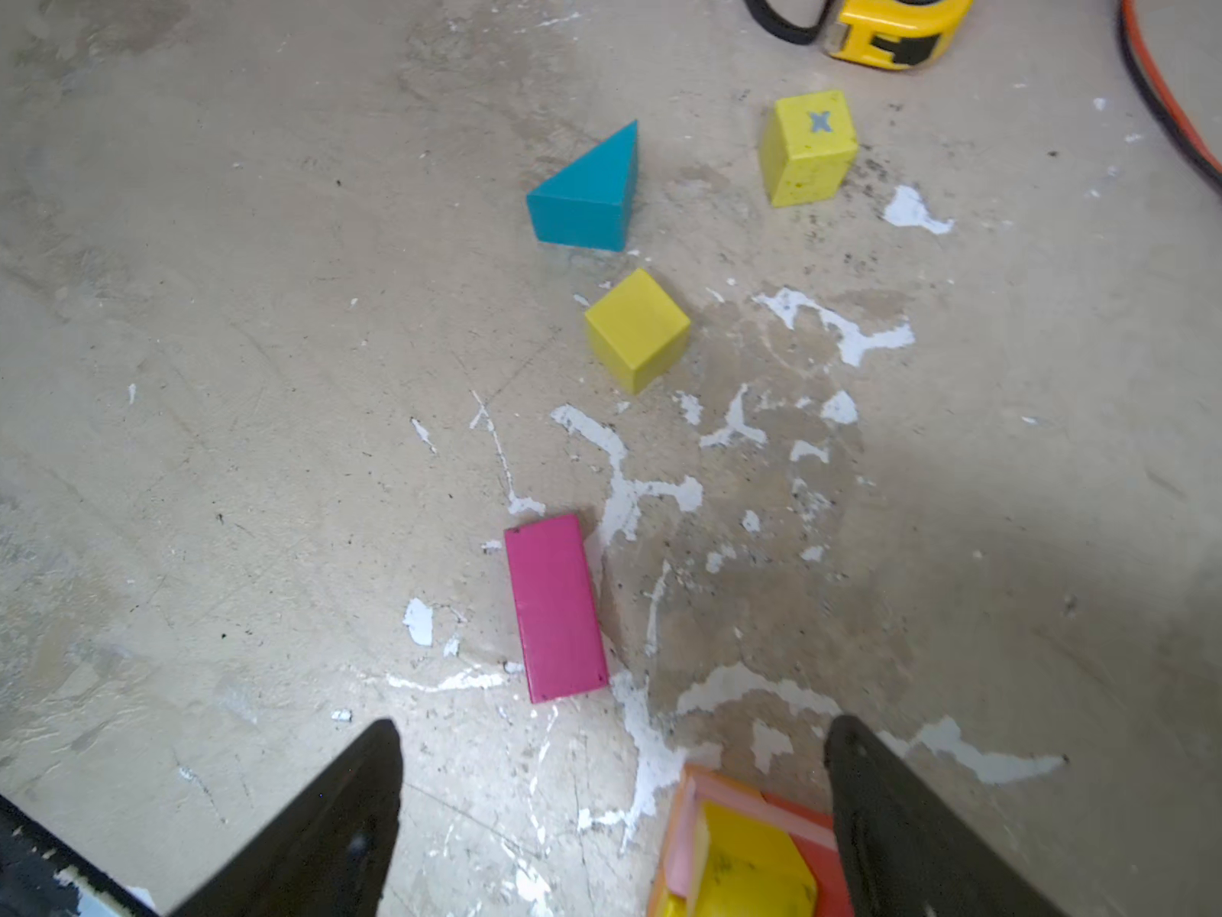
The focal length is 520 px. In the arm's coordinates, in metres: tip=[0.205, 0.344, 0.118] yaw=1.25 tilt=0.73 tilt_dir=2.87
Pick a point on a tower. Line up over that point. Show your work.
Tower: pixel (745, 858)
Going straight down, the gripper lands at: (617, 672)
Gap right in the picture ~ 0.034 m
Gap up in the picture ~ -0.036 m
Picture right, in the arm's axes = (cos(yaw), sin(yaw)) = (cos(1.25), sin(1.25)) = (0.315, 0.949)
Picture up, in the arm's axes = (-sin(yaw), cos(yaw)) = (-0.949, 0.315)
Move = gap right * picture right + gap up * picture up = 0.034 * (0.315, 0.949) + (-0.036) * (-0.949, 0.315) = (0.045, 0.021) m
Target = tip + move = (0.205, 0.344) + (0.045, 0.021) = (0.250, 0.365) m
Length of the move = sqrt(0.045**2 + 0.021**2) = 0.050 m
Lined up before the move (within 0.02 m)? 0.050 >= 0.02, so no
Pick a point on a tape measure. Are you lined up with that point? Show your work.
Tape measure: pixel (896, 31)
Going straight down, the gripper lands at: (617, 672)
Gap right in the picture ~ 0.128 m
Gap up in the picture ~ 0.258 m
Picture right, in the arm's axes = (cos(yaw), sin(yaw)) = (cos(1.25), sin(1.25)) = (0.315, 0.949)
Picture up, in the arm's axes = (-sin(yaw), cos(yaw)) = (-0.949, 0.315)
Move = gap right * picture right + gap up * picture up = 0.128 * (0.315, 0.949) + 0.258 * (-0.949, 0.315) = (-0.205, 0.203) m
Target = tip + move = (0.205, 0.344) + (-0.205, 0.203) = (0.000, 0.547) m
Length of the move = sqrt((-0.205)**2 + 0.203**2) = 0.289 m
Lined up (within 0.02 m)? 0.289 >= 0.02, so no
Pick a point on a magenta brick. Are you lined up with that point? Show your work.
Magenta brick: pixel (556, 608)
Going straight down, the gripper lands at: (617, 672)
Gap right in the picture ~ -0.022 m
Gap up in the picture ~ 0.022 m
Picture right, in the arm's axes = (cos(yaw), sin(yaw)) = (cos(1.25), sin(1.25)) = (0.315, 0.949)
Picture up, in the arm's axes = (-sin(yaw), cos(yaw)) = (-0.949, 0.315)
Move = gap right * picture right + gap up * picture up = -0.022 * (0.315, 0.949) + 0.022 * (-0.949, 0.315) = (-0.028, -0.014) m
Target = tip + move = (0.205, 0.344) + (-0.028, -0.014) = (0.177, 0.330) m
Length of the move = sqrt((-0.028)**2 + (-0.014)**2) = 0.031 m
Lined up (within 0.02 m)? 0.031 >= 0.02, so no
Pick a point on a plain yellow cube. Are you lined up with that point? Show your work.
Plain yellow cube: pixel (638, 329)
Going straight down, the gripper lands at: (617, 672)
Gap right in the picture ~ 0.009 m
Gap up in the picture ~ 0.119 m
Picture right, in the arm's axes = (cos(yaw), sin(yaw)) = (cos(1.25), sin(1.25)) = (0.315, 0.949)
Picture up, in the arm's axes = (-sin(yaw), cos(yaw)) = (-0.949, 0.315)
Move = gap right * picture right + gap up * picture up = 0.009 * (0.315, 0.949) + 0.119 * (-0.949, 0.315) = (-0.110, 0.046) m
Target = tip + move = (0.205, 0.344) + (-0.110, 0.046) = (0.095, 0.390) m
Length of the move = sqrt((-0.110)**2 + 0.046**2) = 0.119 m
Lined up (within 0.02 m)? 0.119 >= 0.02, so no
